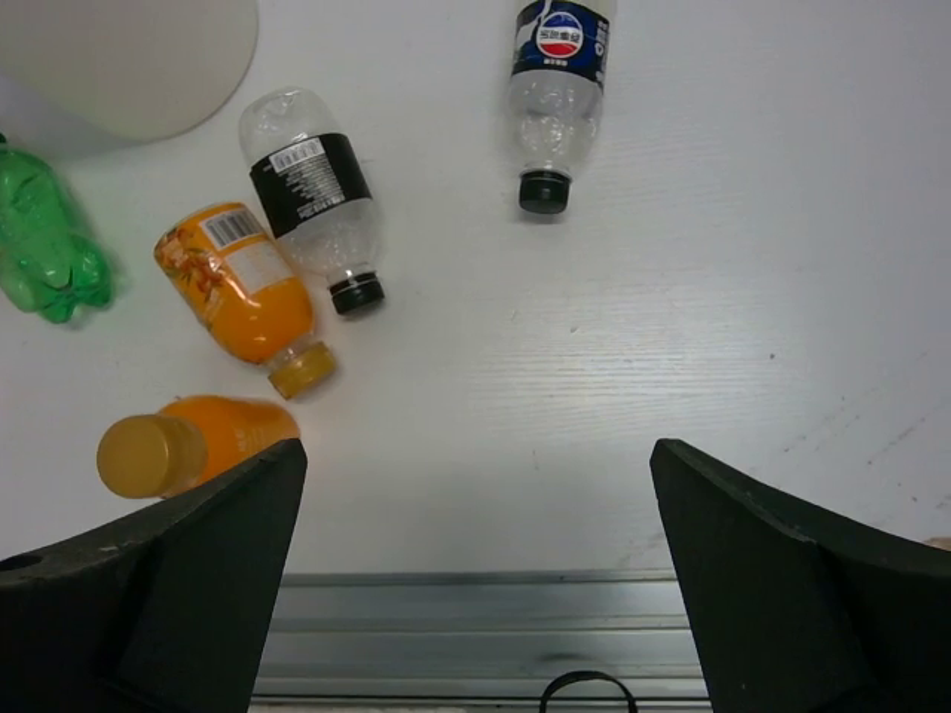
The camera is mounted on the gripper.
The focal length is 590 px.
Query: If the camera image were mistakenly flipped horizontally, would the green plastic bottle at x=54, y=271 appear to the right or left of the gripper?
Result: right
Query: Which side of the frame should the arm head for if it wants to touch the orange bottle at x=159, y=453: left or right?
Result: left
